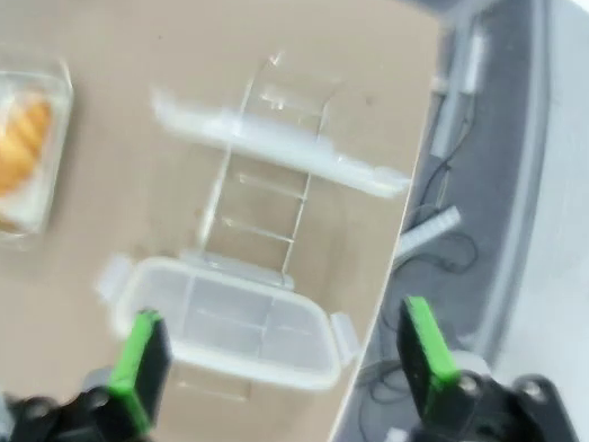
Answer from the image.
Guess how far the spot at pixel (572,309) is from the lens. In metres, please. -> 1.332 metres, roughly.
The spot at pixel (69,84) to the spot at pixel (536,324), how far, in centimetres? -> I'd say 180.3 centimetres.
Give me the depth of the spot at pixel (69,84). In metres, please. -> Estimated at 0.394 metres.
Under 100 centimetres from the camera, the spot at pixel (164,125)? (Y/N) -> Y
